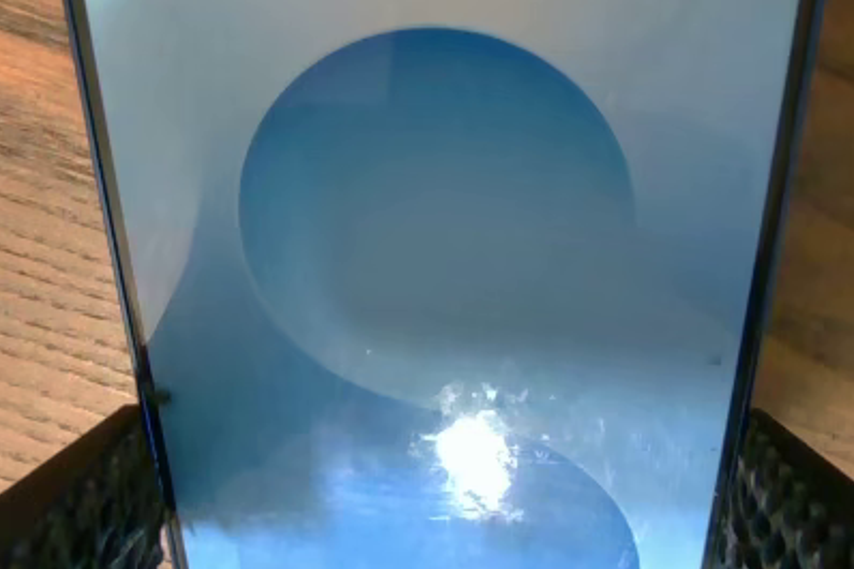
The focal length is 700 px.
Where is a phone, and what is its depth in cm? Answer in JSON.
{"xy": [443, 26], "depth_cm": 6.8}
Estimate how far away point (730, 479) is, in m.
0.088
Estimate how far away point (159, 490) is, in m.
0.090
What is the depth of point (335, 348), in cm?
8.1
